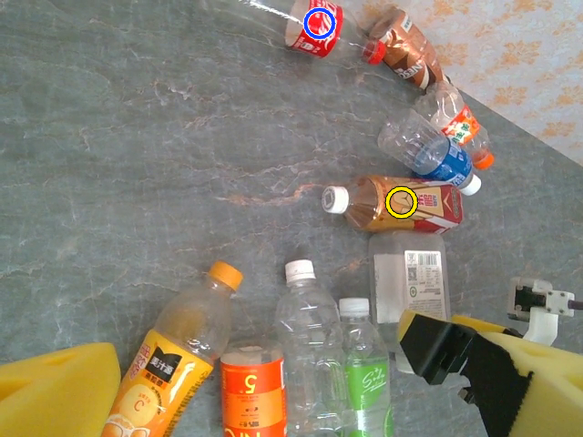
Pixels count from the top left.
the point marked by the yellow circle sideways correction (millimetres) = right by 123
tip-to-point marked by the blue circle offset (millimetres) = right by 29; up by 97; forward by 395
